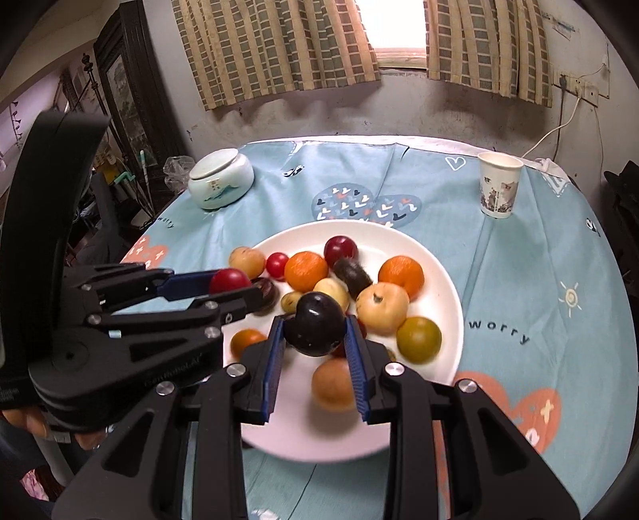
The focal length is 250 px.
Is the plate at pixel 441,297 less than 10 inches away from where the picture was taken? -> Yes.
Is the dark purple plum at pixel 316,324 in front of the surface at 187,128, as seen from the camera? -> Yes.
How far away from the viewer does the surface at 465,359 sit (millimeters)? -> ~181 millimeters.
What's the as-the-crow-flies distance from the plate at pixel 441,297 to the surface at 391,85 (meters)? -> ~0.895 meters.
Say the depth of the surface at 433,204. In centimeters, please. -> ~32.4 centimeters.
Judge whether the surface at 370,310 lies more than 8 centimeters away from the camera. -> Yes.
